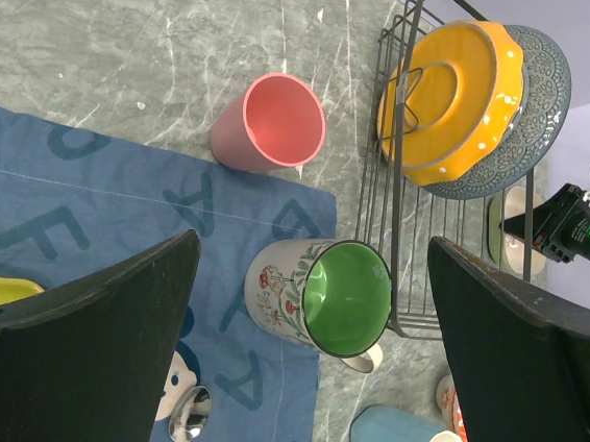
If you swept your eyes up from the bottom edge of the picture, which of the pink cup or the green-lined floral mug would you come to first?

the green-lined floral mug

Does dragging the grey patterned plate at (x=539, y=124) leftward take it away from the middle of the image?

no

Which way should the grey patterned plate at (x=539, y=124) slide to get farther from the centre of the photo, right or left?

right

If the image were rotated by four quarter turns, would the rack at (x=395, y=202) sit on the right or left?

right

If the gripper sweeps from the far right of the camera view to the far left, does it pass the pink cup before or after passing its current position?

after

